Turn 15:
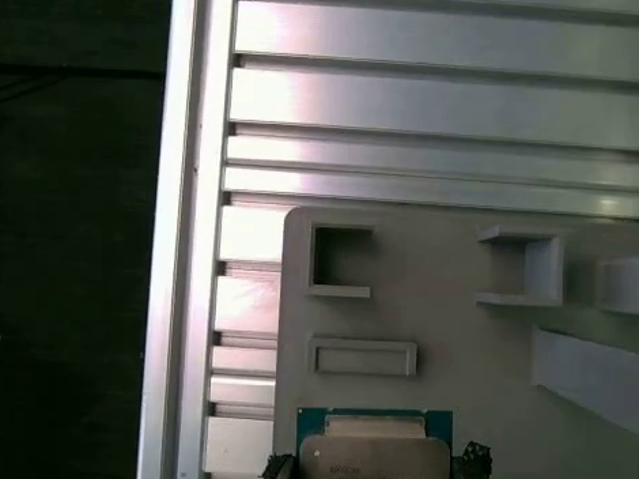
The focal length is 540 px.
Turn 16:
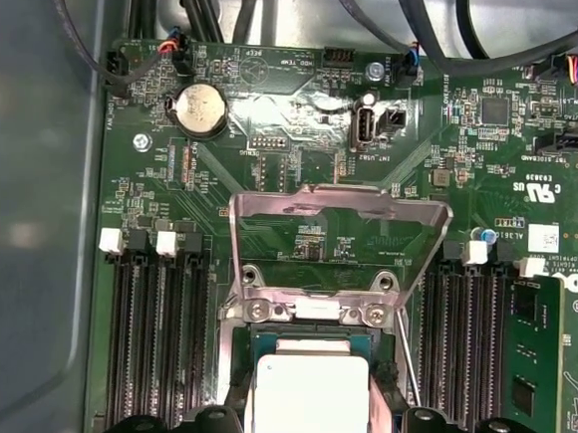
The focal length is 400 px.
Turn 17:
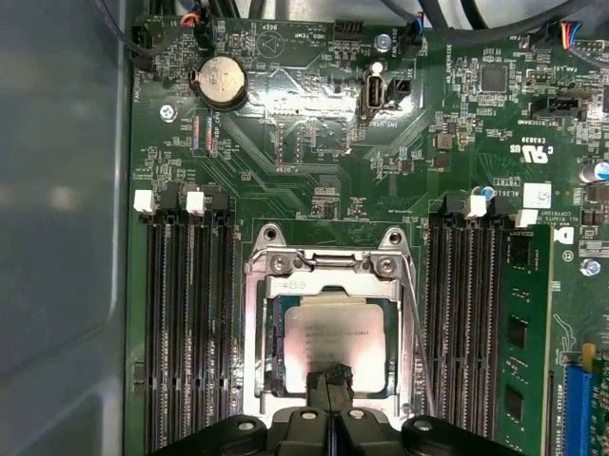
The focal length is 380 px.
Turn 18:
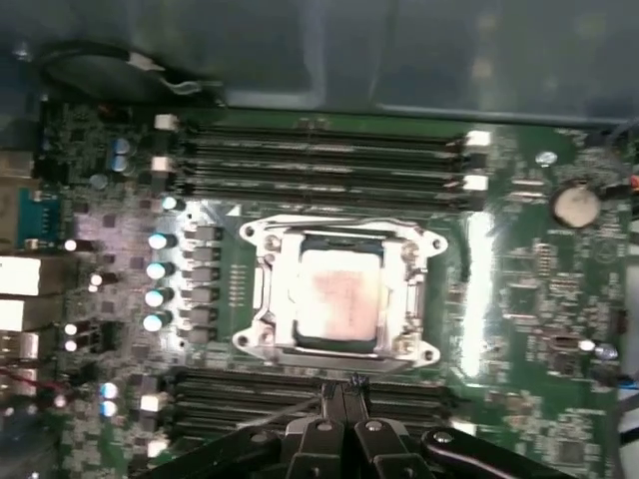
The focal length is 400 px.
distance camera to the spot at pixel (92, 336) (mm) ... 199
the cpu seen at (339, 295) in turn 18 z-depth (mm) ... 195
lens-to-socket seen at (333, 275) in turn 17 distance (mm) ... 164
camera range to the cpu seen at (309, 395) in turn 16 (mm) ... 145
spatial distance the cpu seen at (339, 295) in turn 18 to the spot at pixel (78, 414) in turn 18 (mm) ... 154
